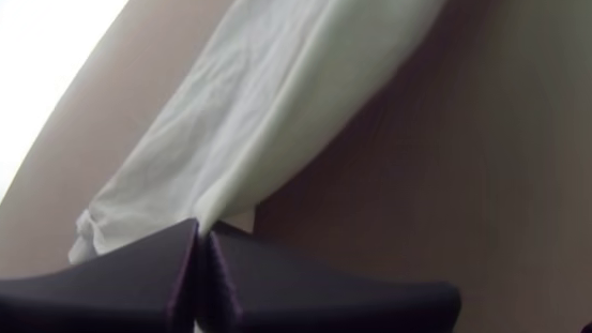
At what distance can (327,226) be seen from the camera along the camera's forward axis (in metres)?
0.25

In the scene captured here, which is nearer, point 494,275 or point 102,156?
point 494,275

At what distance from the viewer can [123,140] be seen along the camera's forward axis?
0.36 metres

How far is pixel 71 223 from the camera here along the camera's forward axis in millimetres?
337

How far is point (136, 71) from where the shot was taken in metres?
0.40

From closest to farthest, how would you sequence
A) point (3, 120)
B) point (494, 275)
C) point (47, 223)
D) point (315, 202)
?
point (494, 275)
point (315, 202)
point (47, 223)
point (3, 120)

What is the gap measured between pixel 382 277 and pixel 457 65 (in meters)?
0.16

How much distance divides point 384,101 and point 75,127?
368 mm

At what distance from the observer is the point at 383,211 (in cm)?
24.0

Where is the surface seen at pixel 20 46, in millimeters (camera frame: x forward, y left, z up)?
(476, 460, 203)

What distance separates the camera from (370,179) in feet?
0.83

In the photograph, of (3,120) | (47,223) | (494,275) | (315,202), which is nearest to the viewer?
(494,275)

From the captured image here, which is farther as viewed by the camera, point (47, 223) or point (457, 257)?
point (47, 223)

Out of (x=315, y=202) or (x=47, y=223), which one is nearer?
(x=315, y=202)

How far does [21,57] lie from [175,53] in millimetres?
346

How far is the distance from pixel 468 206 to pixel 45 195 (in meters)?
0.44

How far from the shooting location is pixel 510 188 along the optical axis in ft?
0.70

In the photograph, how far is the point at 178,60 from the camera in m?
0.38

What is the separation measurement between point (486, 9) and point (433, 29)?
0.06 m

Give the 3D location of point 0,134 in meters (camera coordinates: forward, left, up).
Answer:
(0.489, 0.505, 0.047)

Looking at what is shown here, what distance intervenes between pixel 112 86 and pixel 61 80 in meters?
0.23

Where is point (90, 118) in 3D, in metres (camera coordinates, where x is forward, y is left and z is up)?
(0.400, 0.250, 0.057)

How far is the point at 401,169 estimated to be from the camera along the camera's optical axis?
247 millimetres
